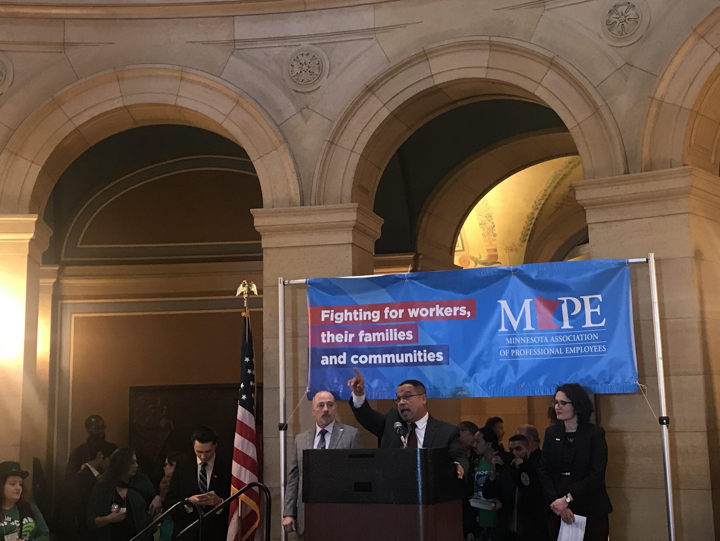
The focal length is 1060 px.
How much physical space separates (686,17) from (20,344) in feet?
20.1

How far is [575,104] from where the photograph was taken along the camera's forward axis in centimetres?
846

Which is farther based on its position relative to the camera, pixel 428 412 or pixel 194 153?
pixel 194 153

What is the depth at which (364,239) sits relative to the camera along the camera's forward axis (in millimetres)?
9325

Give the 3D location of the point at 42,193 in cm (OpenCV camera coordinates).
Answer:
(-289, -70, 976)

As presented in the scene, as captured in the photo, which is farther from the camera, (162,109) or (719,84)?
(162,109)

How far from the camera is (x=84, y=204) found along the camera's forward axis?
40.9 ft

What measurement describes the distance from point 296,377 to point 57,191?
467 centimetres

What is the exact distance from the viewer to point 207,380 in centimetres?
1237

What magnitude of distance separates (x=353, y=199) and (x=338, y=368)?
150cm

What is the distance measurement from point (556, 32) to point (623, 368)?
2.82 metres

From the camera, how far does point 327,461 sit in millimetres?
5930

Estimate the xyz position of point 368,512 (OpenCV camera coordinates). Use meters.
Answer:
(0.05, 1.28, 5.76)

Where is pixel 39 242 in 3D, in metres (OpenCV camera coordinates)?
(-2.91, -0.26, 9.80)

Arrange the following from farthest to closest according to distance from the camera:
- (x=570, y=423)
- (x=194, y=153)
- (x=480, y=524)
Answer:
1. (x=194, y=153)
2. (x=480, y=524)
3. (x=570, y=423)

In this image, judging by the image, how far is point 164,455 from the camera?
12.0 m

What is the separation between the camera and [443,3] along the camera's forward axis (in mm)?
9035

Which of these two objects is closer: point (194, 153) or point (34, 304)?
point (34, 304)

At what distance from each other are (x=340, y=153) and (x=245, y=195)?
3.57 metres

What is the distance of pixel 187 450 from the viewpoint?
40.2 ft

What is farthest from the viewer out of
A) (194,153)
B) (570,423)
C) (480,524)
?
(194,153)

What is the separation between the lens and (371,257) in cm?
943

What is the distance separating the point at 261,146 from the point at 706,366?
4173mm
